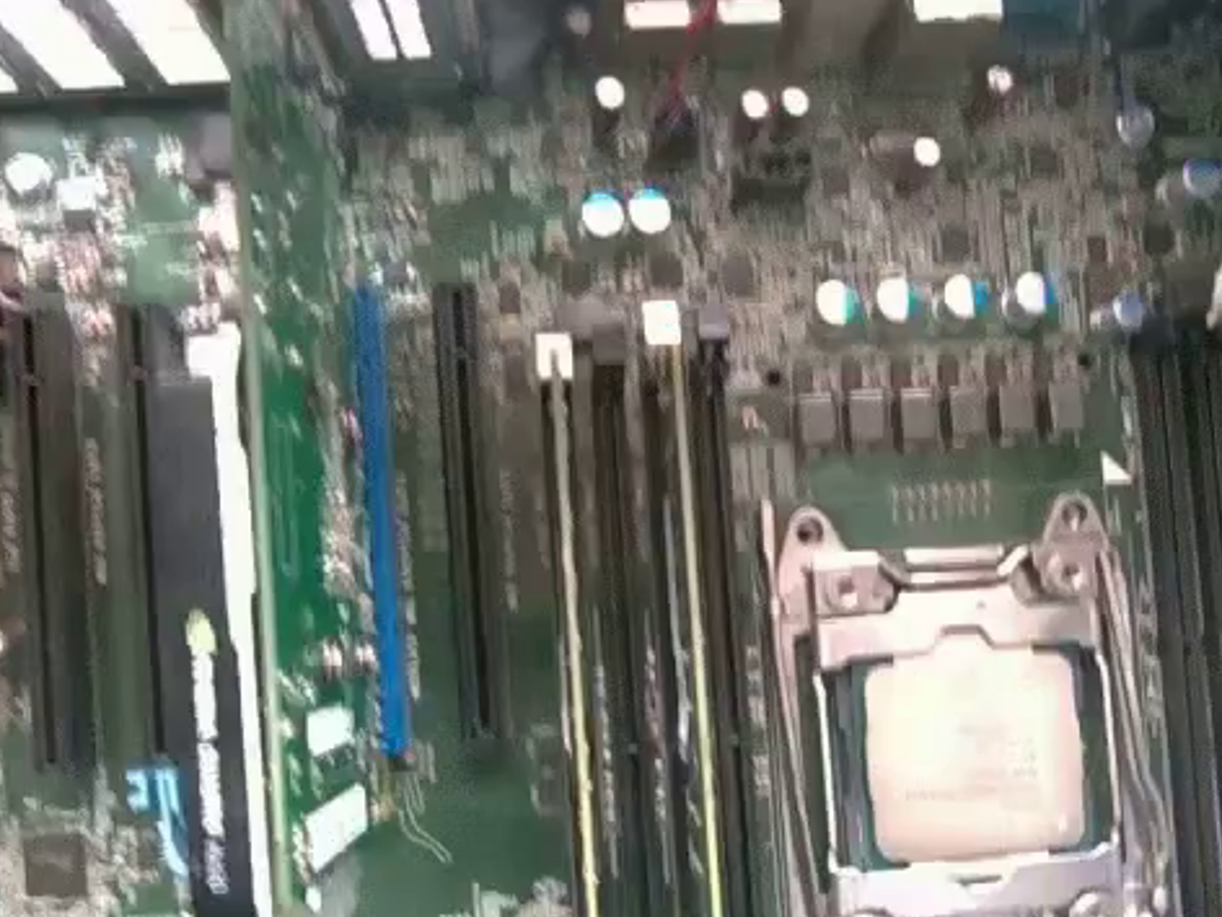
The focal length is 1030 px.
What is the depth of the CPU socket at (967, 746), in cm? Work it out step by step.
Physical span: about 7.4 cm
Edge pixels: (788, 765), (1144, 729)
Apparent span = sqrt((1144 - 788)^2 + (765 - 729)^2) = 358 px
Distance from the camera = focal length * physical span / apparent span = 1030 * 7.4 / 358 = 21.3 cm
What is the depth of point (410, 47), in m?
0.193
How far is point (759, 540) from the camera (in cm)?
20.9
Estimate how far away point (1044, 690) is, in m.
0.205
